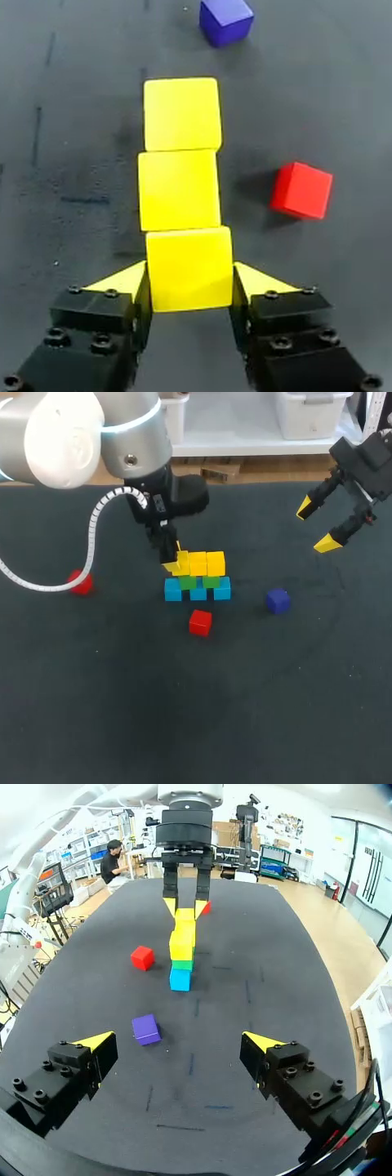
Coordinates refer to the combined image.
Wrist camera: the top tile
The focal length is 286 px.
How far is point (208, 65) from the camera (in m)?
0.217
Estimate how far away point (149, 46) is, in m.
0.219
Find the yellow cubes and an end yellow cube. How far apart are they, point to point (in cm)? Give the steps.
Yellow cubes: at (180, 188), depth ≈ 10.4 cm
End yellow cube: at (188, 267), depth ≈ 9.9 cm
Difference in the image plane ≈ 2.9 cm
Depth difference = 10.4 - 9.9 = 0.5 cm
Distance = sqrt(difference in the image plane^2 + depth difference^2) = sqrt(2.9^2 + 0.5^2) = 2.9 cm
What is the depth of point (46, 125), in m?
0.203
